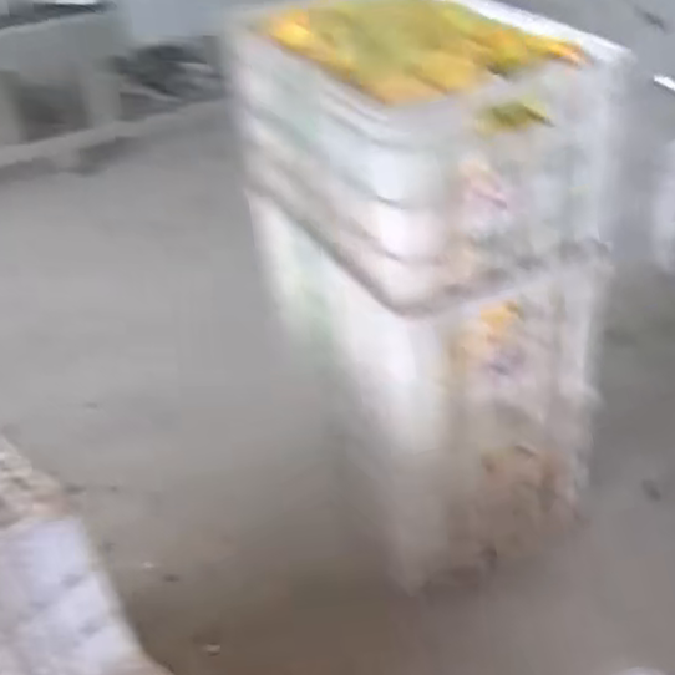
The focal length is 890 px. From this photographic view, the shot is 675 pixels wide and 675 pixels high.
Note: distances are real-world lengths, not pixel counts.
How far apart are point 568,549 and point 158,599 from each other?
0.671 metres

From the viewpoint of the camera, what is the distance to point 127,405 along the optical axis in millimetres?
1883

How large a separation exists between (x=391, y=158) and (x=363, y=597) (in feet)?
2.345

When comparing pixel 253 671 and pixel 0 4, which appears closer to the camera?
pixel 253 671

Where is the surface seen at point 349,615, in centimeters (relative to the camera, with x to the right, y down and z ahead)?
(2.1, 43.4, 138.2)

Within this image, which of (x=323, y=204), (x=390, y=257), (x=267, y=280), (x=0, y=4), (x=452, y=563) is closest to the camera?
(x=390, y=257)

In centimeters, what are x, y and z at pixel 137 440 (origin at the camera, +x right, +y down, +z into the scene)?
(-38.2, 20.1, 178.2)

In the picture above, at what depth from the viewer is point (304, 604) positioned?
1414 mm

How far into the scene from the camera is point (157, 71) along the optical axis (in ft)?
8.764

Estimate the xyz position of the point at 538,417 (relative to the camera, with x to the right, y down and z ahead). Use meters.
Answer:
(0.300, 0.120, 1.296)

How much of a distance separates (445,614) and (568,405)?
0.374 meters

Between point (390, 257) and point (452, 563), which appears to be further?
point (452, 563)

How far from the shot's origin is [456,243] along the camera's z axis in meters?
1.130

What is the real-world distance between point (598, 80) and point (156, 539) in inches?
40.96

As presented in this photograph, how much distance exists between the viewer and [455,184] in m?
1.045

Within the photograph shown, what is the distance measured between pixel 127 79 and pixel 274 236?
148.1cm

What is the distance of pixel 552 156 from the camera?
113.7 centimetres

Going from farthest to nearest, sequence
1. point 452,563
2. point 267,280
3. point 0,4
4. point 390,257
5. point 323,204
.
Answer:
point 0,4 > point 267,280 > point 452,563 > point 323,204 > point 390,257

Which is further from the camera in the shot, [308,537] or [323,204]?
[308,537]

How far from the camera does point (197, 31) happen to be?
2659 mm

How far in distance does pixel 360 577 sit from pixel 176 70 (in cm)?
177.9

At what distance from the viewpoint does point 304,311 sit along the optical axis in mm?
1508

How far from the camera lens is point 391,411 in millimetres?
1423
